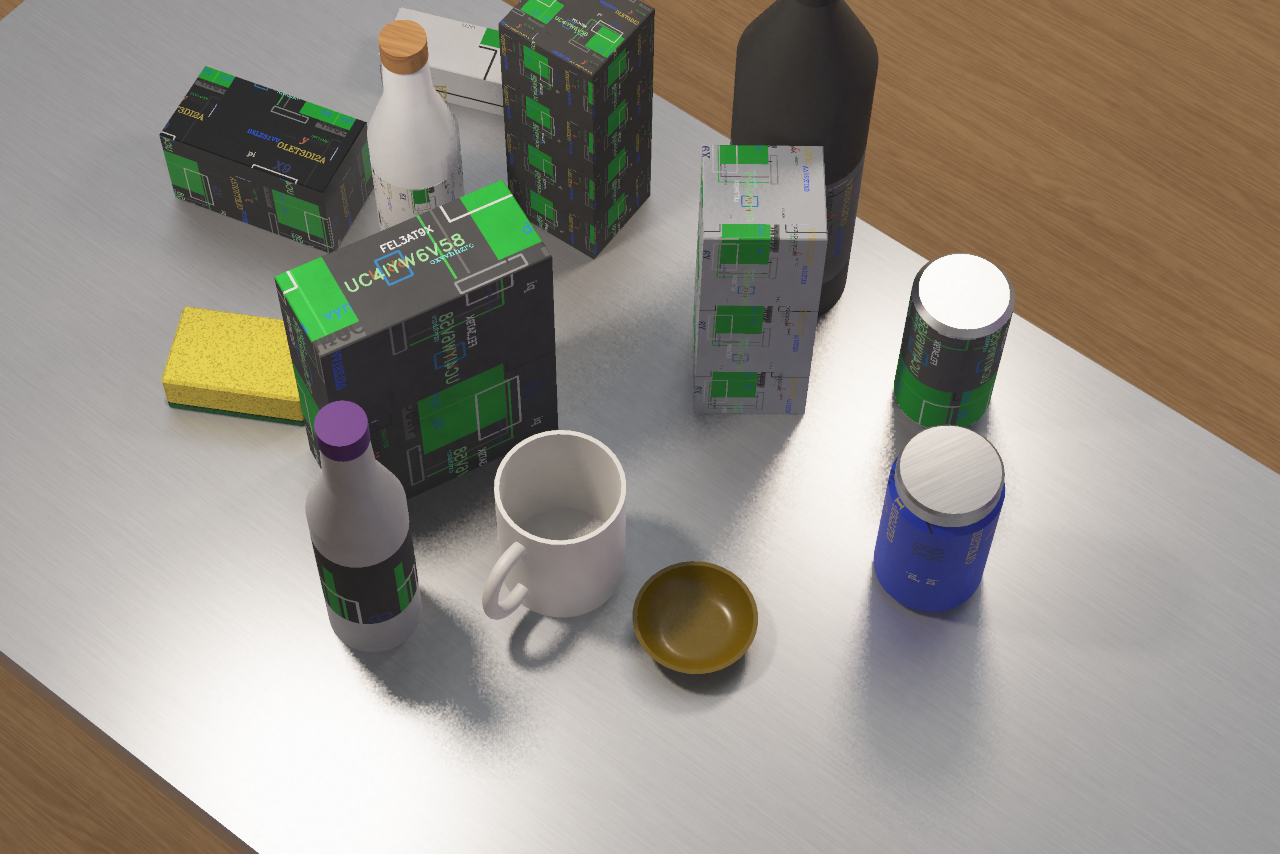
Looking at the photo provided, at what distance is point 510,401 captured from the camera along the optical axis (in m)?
1.552

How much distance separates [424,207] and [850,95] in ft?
1.001

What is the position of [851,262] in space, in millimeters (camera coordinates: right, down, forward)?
(149, -116, 1690)

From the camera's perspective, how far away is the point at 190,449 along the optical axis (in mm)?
1605

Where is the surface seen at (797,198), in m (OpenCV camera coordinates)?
(0.096, -0.139, 1.467)

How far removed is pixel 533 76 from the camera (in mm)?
1559

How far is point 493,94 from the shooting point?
1735 mm

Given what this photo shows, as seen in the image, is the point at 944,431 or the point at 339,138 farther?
the point at 339,138

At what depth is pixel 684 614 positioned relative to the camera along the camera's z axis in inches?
60.65

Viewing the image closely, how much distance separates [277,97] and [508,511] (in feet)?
1.158

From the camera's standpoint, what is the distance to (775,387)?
5.233 feet

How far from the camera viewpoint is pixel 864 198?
285.7 cm

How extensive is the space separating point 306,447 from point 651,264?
0.905 feet

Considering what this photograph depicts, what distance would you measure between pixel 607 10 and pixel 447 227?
0.650 ft

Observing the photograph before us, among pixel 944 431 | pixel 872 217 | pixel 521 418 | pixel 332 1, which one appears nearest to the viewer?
pixel 944 431

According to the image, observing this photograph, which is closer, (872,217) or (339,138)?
(339,138)

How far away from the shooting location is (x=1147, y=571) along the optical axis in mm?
1565
